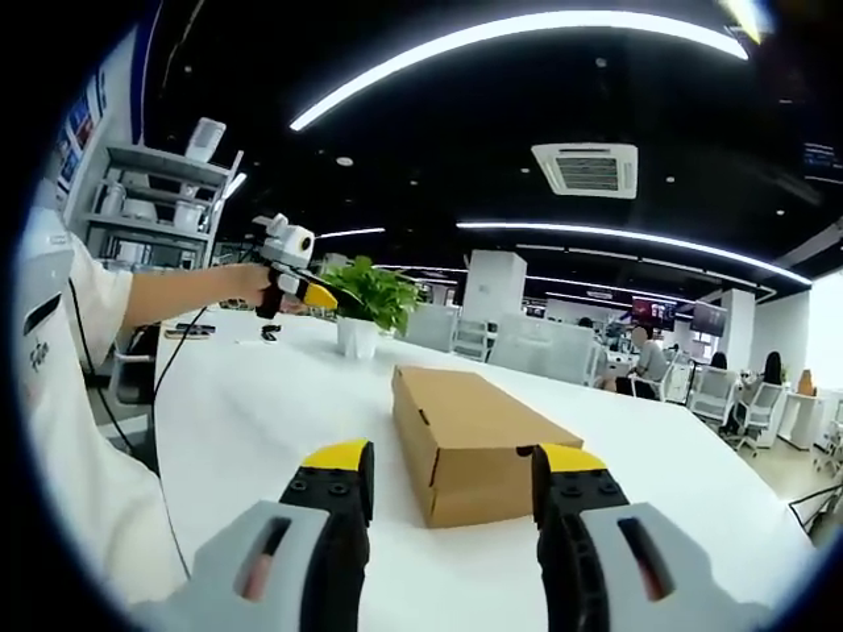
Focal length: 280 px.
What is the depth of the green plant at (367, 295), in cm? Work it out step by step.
True span: about 17.7 cm
Edge pixels: (360, 319), (376, 267)
Span in pixels = sqrt((376 - 360)^2 + (319 - 267)^2) = 54 px
Distance from the camera = focal length * true span / span in pixels = 280 * 17.7 / 54 = 91.8 cm
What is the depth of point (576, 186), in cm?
236.8
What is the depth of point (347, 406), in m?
0.470
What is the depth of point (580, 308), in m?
4.755
